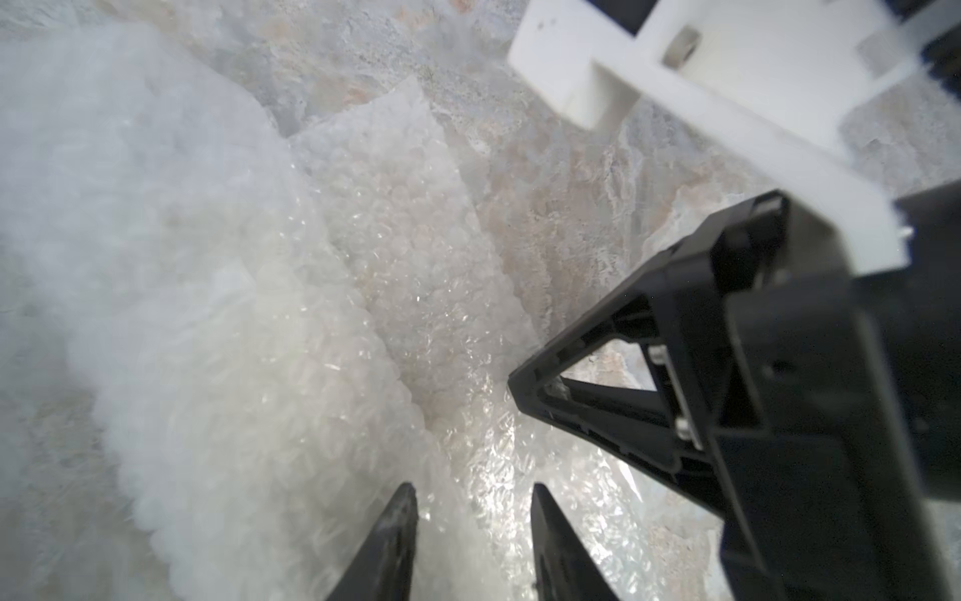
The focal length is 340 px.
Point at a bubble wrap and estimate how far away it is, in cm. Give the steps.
Pixel: (452, 322)
Edge pixels: (413, 398), (535, 334)
Apparent size = sqrt((535 - 413)^2 + (398 - 334)^2) = 138 px
Actual size: about 6.2 cm
Depth = focal length * actual size / apparent size = 340 * 6.2 / 138 = 15.3 cm
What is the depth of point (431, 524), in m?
0.14
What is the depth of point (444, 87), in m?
0.17
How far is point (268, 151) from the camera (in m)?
0.15
